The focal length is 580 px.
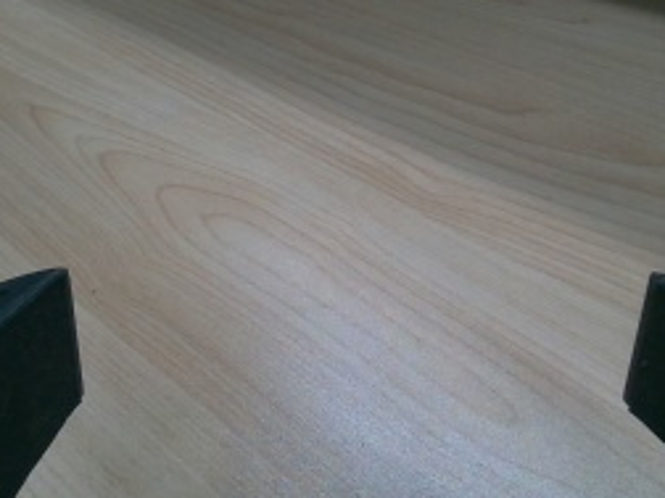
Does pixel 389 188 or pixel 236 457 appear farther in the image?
pixel 389 188

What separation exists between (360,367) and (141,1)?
0.320 metres

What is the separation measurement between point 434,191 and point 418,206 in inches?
0.55

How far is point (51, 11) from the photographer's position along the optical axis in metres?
0.369

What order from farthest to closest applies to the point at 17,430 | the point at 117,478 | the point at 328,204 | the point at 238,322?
the point at 328,204, the point at 238,322, the point at 117,478, the point at 17,430

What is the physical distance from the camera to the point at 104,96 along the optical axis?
29.8 cm

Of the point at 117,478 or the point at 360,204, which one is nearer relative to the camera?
the point at 117,478

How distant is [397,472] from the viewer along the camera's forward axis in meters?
0.165

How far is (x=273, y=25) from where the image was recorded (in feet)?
1.211

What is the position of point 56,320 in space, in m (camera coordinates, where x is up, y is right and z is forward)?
(-0.011, -0.042, 0.085)

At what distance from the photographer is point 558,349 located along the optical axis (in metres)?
0.200

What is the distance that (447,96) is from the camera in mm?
316

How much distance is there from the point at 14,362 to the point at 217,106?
0.242m

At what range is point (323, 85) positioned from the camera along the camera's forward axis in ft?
1.039

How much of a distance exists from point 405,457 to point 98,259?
0.436ft

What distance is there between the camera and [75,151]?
263mm

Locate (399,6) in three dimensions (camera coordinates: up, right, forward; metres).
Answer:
(0.168, 0.046, 0.398)

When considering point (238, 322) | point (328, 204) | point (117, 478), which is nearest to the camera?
point (117, 478)

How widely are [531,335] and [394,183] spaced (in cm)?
9.2

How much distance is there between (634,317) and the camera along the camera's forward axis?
212mm

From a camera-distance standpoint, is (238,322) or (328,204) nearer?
(238,322)

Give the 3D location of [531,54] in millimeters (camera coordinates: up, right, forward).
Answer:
(119, 121, 355)

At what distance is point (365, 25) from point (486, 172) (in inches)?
6.36
